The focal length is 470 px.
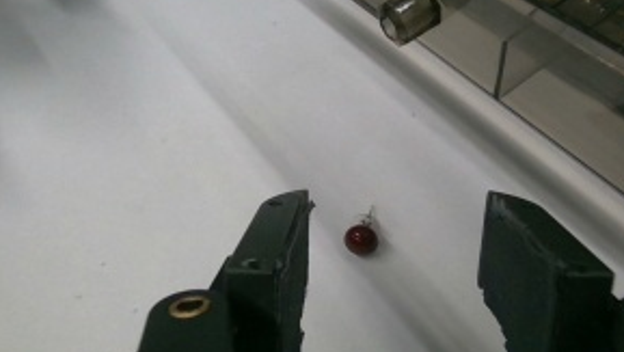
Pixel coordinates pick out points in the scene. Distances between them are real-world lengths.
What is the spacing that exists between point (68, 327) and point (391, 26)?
0.145m

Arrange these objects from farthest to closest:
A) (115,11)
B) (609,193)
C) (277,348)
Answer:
(115,11) > (609,193) > (277,348)

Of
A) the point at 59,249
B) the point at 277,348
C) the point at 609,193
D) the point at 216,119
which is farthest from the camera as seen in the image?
the point at 216,119

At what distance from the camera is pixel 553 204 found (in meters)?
0.159

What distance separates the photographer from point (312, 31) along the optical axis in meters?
0.229

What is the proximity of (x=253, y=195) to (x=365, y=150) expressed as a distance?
1.86 inches

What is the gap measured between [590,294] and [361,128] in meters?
0.134

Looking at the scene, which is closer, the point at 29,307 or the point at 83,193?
the point at 29,307

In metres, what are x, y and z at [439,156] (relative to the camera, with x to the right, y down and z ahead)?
(0.049, -0.007, 0.178)

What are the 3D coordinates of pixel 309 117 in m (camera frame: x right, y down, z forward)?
(0.000, -0.024, 0.199)

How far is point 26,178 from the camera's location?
0.674ft

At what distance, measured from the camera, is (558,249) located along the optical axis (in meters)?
0.070

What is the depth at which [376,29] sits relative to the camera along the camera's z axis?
0.224 m

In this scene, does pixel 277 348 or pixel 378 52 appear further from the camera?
pixel 378 52

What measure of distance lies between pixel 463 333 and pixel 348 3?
168mm

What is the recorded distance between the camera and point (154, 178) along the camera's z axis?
0.638 feet

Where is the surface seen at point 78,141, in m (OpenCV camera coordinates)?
(-0.101, -0.015, 0.212)

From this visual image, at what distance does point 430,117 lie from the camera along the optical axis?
18.9cm

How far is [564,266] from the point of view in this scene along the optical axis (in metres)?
0.065

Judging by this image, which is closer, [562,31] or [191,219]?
[562,31]

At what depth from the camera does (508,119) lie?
7.19 inches

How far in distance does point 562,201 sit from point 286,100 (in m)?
0.118

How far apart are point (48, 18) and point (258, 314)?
0.861ft
